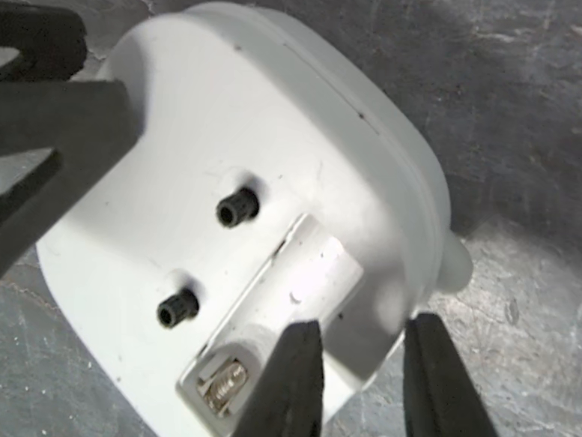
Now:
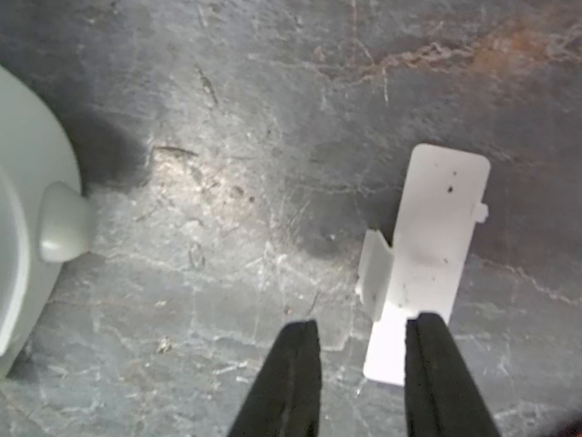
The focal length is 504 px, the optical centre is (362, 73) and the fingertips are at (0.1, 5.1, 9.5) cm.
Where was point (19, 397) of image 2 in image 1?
[344, 418]
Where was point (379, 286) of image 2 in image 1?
out of view
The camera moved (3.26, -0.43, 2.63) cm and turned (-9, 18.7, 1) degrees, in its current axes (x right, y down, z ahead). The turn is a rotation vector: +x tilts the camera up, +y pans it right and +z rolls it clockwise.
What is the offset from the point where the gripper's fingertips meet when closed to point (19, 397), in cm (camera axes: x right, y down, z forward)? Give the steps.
Match in image 1: (344, 418)
Lens distortion: small
Corrected for the turn = (344, 418) rotated by (9, -18.7, -1) degrees = (186, 331)
Shift in x = 186 - 19 = 167 px
Pixels from centre = 186 - 362 = -176 px
Depth = (focal length * move right - pixels from centre * move ahead) / shift = (504 * 3.26 - (-176) * 2.63) / 167 = (1643.04 - (-462.88)) / 167 = 2105.92 / 167 = 12.6 cm
Right of the camera ~ -8.6 cm
Down from the camera ~ 7.6 cm
From the fingertips = (right, down, depth) - fingertips = (-8.6, 7.6, 12.6) - (0.1, 5.1, 9.5) = (-8.7, 2.5, 3.1) cm
Between the fingers? no
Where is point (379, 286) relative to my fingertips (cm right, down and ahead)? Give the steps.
Match in image 1: out of view, so can't triangulate
Depth ~ 11.4 cm
Right of the camera ~ 0.4 cm
Down from the camera ~ 4.5 cm
From the fingertips = (right, down, depth) - fingertips = (0.4, 4.5, 11.4) - (0.1, 5.1, 9.5) = (0.3, -0.6, 1.9) cm
Between the fingers? no
